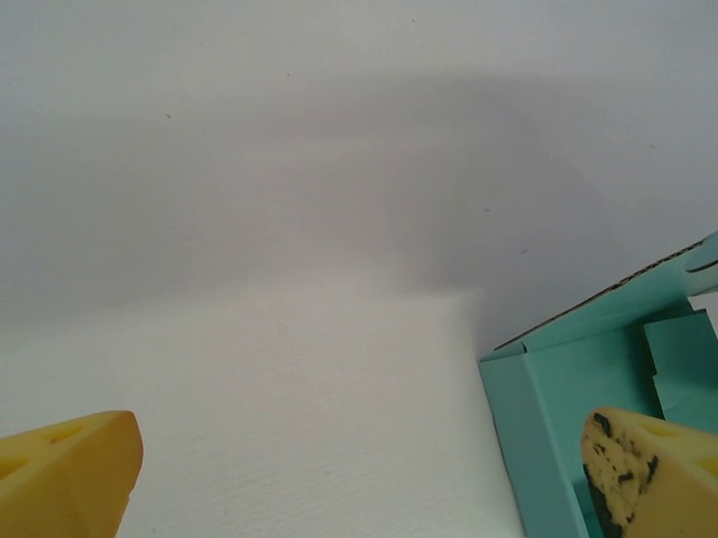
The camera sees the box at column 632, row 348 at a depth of thirty centimetres.
